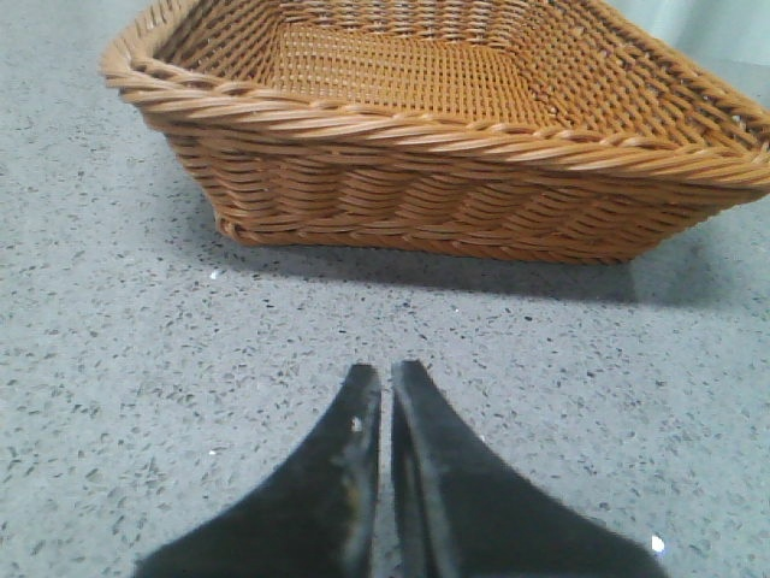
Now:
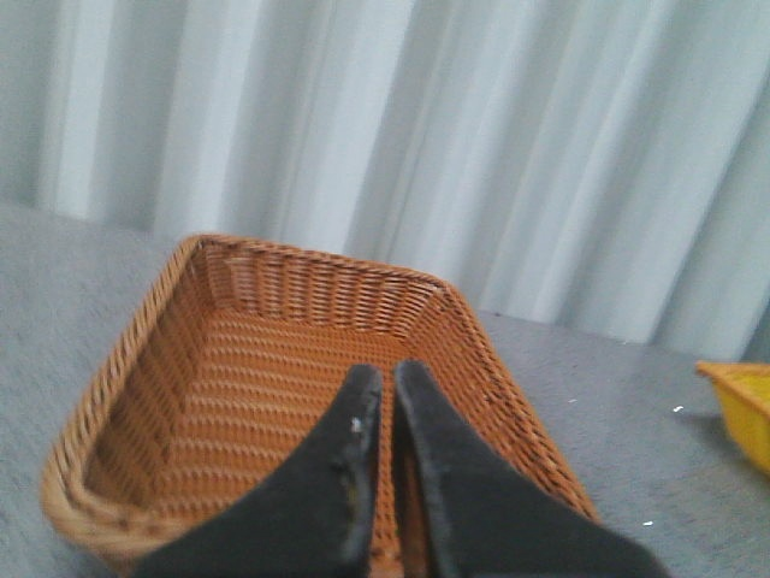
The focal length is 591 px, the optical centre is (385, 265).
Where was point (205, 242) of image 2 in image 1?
out of view
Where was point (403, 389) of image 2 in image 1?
on the gripper
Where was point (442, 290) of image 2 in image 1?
out of view
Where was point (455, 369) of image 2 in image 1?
[575, 50]
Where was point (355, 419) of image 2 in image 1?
on the gripper
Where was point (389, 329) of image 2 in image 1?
[485, 40]
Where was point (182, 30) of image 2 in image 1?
out of view
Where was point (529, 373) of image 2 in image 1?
hidden
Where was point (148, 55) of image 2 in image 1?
out of view
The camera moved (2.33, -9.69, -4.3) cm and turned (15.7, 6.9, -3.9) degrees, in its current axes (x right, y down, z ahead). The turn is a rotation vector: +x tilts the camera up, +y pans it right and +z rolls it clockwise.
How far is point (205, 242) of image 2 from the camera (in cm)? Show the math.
In image 1: out of view, so can't triangulate
Estimated depth ≈ 49.5 cm
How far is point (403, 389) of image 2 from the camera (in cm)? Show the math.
In image 1: it moves with the camera, so can't triangulate
Estimated depth ≈ 9.9 cm
